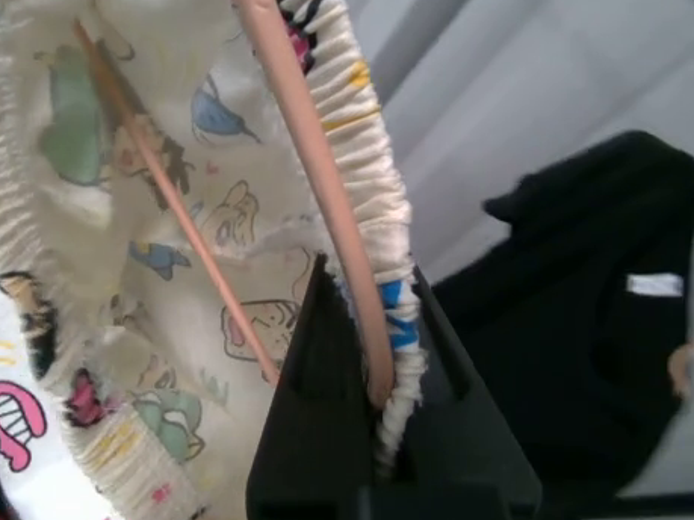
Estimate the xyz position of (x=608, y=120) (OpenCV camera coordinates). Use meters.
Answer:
(0.416, -0.223, 0.799)

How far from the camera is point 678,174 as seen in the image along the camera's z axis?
46.7 cm

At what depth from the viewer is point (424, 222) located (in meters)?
1.117

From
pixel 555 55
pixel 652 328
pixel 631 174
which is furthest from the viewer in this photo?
pixel 555 55

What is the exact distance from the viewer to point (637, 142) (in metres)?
0.539

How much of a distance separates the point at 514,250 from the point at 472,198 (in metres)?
0.416

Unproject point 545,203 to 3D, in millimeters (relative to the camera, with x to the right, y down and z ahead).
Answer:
(246, -71, 622)

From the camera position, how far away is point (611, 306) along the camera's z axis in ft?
1.447

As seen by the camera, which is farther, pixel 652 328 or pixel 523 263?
pixel 523 263

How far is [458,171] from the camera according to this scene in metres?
1.035

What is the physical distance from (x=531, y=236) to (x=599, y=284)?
15.3 cm

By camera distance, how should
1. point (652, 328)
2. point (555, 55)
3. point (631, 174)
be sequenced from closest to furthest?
point (652, 328) < point (631, 174) < point (555, 55)

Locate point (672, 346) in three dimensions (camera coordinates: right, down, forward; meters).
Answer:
(0.243, 0.065, 0.377)

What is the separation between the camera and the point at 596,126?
2.673 ft

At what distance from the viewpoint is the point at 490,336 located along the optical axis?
1.839 feet

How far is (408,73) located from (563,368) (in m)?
0.777

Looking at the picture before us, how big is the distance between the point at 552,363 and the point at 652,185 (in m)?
0.199

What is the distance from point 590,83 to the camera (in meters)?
0.802

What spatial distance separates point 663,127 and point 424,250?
1.639 feet

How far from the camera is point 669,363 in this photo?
373 mm

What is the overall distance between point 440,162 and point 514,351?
24.73 inches

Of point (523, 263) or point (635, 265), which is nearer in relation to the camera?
point (635, 265)
